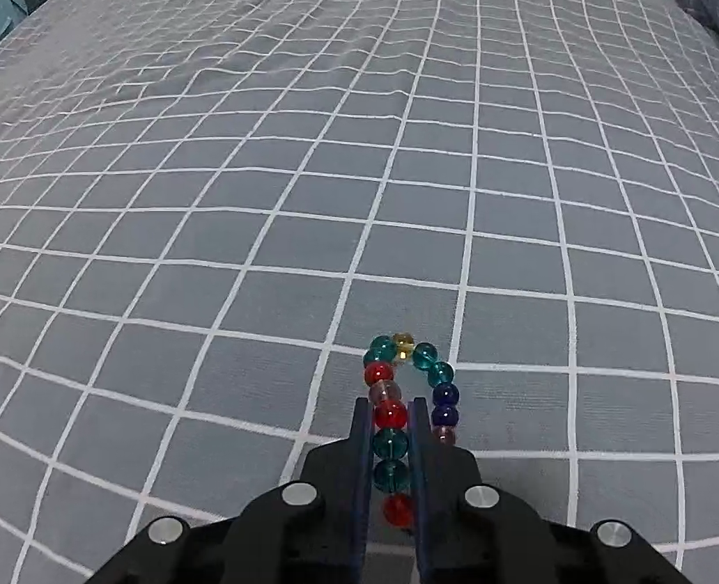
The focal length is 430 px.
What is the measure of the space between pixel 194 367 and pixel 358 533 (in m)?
0.117

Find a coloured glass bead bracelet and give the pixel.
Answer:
(390, 415)

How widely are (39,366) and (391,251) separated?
0.604 ft

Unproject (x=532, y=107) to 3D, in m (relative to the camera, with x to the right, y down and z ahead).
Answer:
(0.132, -0.145, 0.291)

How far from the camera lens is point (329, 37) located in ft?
1.246

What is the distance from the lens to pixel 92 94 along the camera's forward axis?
359 mm

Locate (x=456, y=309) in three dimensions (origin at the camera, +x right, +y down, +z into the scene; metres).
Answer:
(0.041, 0.007, 0.177)

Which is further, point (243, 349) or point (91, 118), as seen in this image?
point (91, 118)

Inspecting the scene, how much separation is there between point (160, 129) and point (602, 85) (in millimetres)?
387

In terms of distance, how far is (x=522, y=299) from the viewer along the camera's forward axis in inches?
7.05

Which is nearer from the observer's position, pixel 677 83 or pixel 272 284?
pixel 272 284

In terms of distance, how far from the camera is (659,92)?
322 mm

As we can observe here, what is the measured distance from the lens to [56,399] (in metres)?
0.153

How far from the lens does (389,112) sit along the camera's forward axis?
0.939 ft

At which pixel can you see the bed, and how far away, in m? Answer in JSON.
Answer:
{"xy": [314, 168], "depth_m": 0.244}

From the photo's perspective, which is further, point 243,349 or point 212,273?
point 212,273

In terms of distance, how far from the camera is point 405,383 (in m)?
0.156

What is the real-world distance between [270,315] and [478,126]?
19.8 cm

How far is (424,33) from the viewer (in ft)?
1.244
